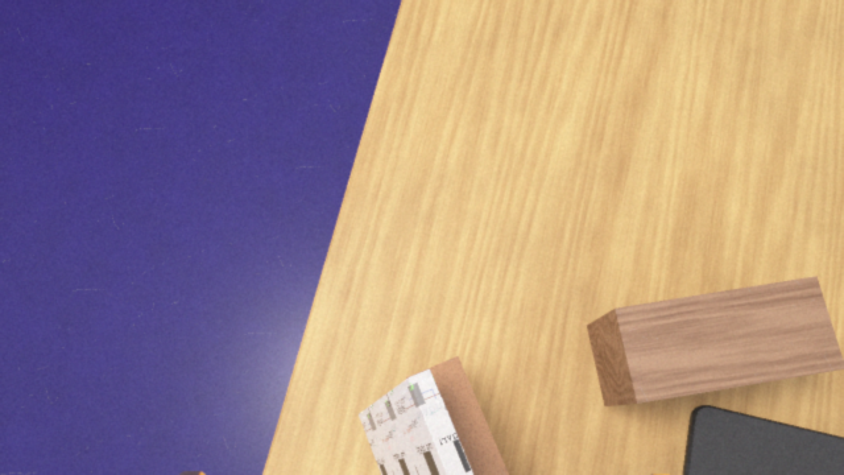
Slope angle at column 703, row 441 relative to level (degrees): 0 degrees
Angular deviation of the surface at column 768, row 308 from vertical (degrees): 90 degrees
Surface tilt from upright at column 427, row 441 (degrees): 17 degrees
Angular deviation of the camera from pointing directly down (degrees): 15 degrees
